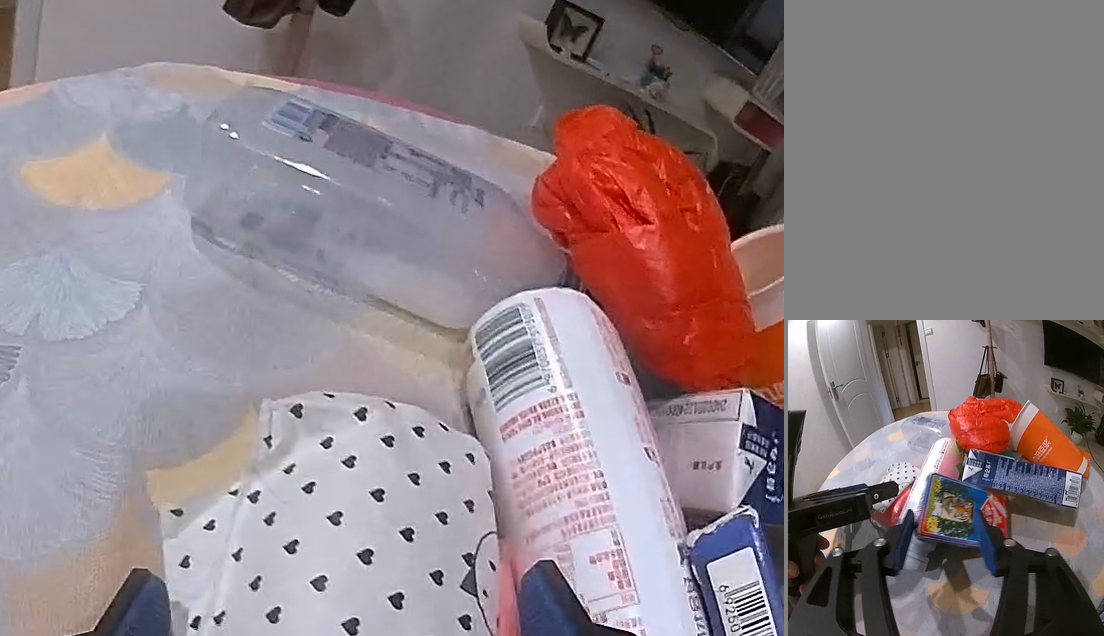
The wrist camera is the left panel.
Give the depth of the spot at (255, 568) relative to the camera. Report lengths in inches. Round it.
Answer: about 4 inches
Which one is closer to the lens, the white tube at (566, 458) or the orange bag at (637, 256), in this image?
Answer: the white tube
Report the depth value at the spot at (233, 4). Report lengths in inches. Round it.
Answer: about 47 inches
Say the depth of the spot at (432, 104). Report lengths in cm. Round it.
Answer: about 186 centimeters
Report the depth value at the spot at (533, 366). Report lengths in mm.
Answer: about 161 millimeters
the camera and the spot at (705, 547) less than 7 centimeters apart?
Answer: no
